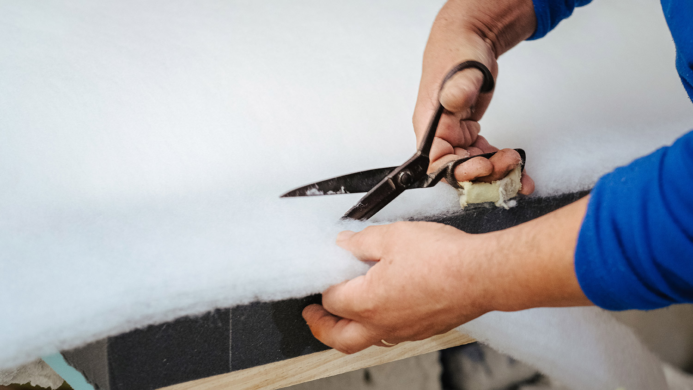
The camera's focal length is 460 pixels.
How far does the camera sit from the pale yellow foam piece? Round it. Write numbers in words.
Forty-three centimetres.

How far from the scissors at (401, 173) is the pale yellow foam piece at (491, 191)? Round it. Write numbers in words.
Nine centimetres.

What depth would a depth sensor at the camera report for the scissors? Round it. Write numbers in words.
Forty centimetres.

